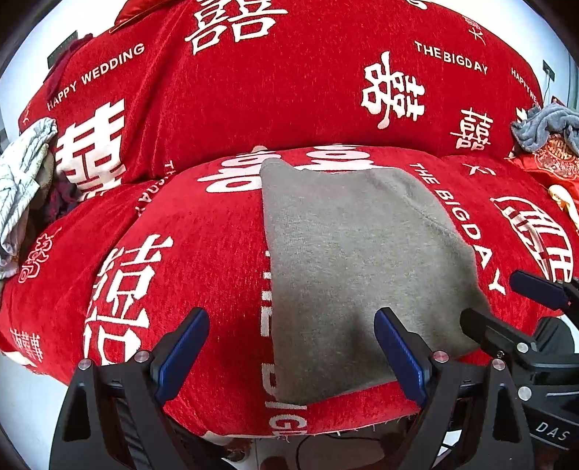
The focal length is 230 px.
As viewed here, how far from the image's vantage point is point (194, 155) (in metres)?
0.52

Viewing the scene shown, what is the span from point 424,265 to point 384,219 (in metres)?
0.06

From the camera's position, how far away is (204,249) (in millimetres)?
265

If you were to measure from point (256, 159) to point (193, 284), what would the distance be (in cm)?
34.2

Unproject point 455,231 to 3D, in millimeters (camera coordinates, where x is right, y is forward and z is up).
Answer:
(168, 184, 6)

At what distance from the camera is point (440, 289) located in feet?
0.51

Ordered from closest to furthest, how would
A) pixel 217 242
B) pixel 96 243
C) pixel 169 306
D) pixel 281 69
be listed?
pixel 169 306 → pixel 217 242 → pixel 96 243 → pixel 281 69

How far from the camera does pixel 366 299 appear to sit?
150 mm

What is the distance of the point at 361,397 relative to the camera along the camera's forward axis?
0.542ft

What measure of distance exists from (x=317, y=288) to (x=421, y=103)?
57.9cm

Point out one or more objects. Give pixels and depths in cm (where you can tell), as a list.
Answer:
- blue-grey cloth (546, 129)
- sofa cover (201, 253): 26.0 cm
- grey knitted garment (355, 253): 18.2 cm

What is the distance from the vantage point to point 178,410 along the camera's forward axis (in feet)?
0.52

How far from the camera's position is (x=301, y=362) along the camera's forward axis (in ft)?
0.43

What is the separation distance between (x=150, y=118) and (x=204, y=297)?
51.7cm

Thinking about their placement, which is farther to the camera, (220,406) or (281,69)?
(281,69)

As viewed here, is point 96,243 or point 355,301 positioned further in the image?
point 96,243

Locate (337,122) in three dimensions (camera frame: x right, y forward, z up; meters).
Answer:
(0.112, 0.477, 0.266)

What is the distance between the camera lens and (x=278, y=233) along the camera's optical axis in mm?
204
